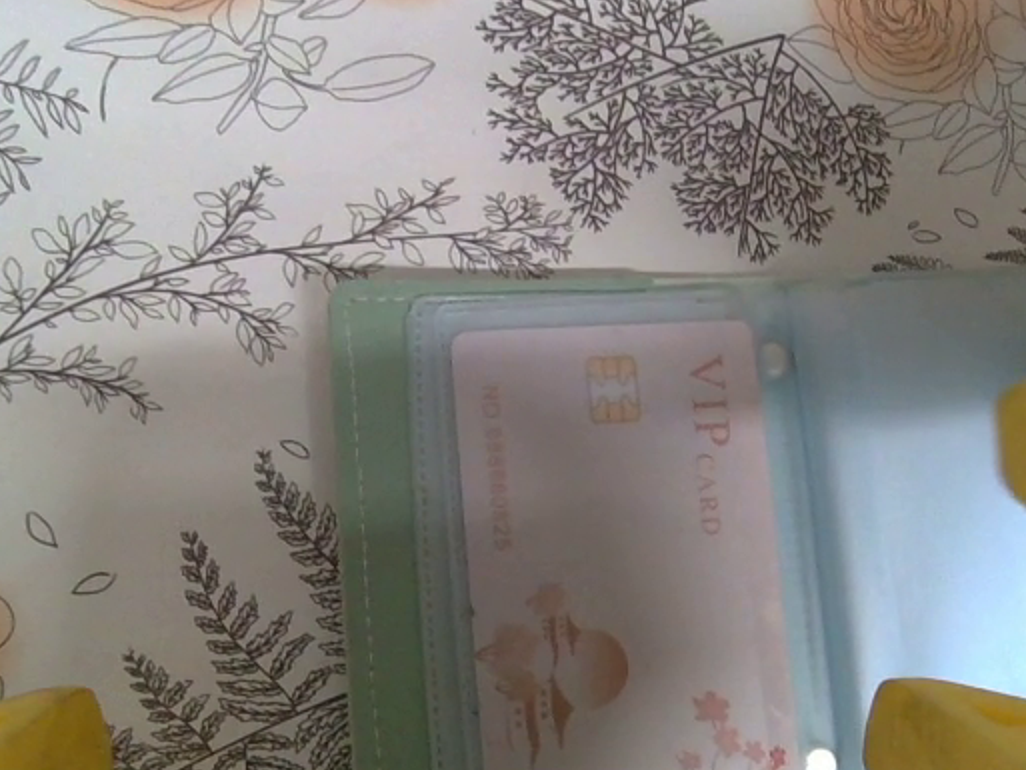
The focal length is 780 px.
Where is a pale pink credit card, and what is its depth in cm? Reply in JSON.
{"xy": [633, 667], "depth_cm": 12.8}
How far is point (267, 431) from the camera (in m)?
0.133
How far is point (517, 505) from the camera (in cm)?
12.8
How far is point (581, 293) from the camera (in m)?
0.136
